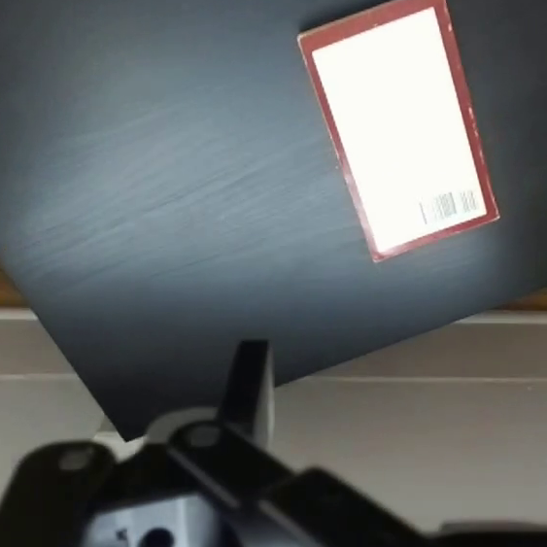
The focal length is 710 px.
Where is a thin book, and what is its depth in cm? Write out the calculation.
Pixel: (399, 126)
Endpoints: (368, 8), (446, 236)
Size in pixels = √((446 − 368)² + (236 − 8)²) = 241 px
Physical size ≈ 18.8 cm
Depth = focal length × physical size / size in pixels = 710 × 18.8 / 241 = 55.4 cm
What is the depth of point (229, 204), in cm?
57.9
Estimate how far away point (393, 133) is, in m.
0.55
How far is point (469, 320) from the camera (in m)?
1.09
